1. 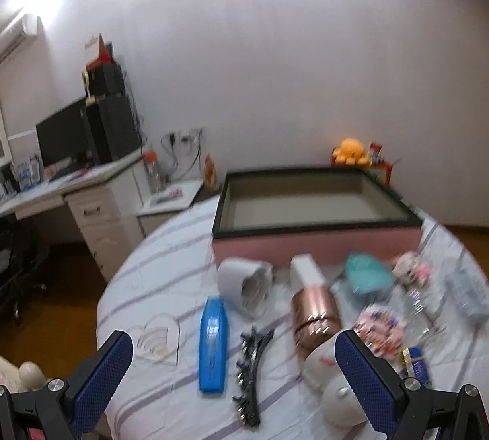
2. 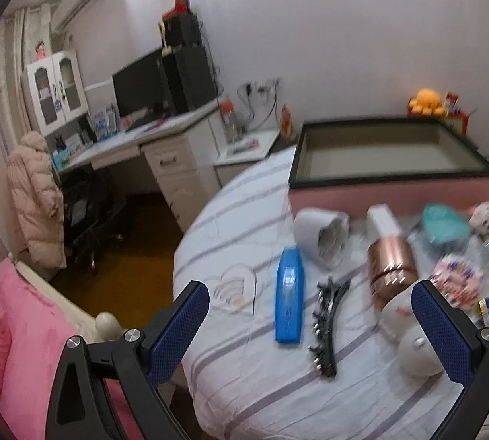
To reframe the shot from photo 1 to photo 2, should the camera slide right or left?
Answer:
left
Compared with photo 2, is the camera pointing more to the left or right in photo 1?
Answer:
right
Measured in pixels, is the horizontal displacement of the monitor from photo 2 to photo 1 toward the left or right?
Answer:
left
